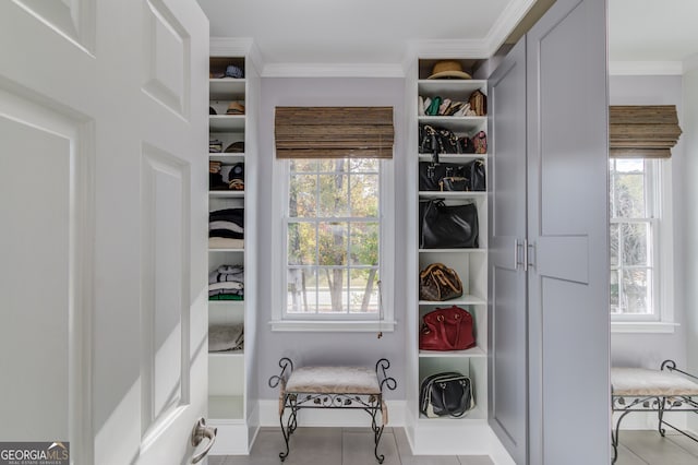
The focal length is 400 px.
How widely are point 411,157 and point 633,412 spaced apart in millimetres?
1905

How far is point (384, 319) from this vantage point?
3084mm

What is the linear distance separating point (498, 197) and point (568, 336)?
1032 mm

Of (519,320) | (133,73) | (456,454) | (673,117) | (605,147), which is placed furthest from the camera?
(456,454)

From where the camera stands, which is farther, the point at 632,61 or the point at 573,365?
the point at 573,365

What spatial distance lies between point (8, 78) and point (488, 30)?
2686 mm

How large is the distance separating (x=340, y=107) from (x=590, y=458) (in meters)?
2.54

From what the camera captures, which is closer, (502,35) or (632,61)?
(632,61)

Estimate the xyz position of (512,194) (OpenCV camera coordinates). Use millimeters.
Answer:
(922, -213, 2283)

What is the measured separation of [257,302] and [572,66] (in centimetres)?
242

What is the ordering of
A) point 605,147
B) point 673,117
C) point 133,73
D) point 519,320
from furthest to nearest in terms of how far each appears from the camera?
1. point 519,320
2. point 605,147
3. point 673,117
4. point 133,73

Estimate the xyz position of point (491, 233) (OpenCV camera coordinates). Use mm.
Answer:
(928, 4, 2633)

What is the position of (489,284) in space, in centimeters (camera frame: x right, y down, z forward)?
(92, 34, 265)

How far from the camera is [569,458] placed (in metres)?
1.69

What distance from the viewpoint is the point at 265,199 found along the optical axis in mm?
3070

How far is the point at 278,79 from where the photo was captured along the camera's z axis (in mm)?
3070

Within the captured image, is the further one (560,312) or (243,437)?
(243,437)

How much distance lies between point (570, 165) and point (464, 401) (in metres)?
1.71

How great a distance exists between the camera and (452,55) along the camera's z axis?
2725mm

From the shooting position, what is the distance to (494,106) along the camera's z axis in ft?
8.50

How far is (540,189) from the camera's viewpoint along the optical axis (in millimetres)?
1951

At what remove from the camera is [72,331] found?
555 mm

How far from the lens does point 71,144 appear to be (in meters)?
0.55
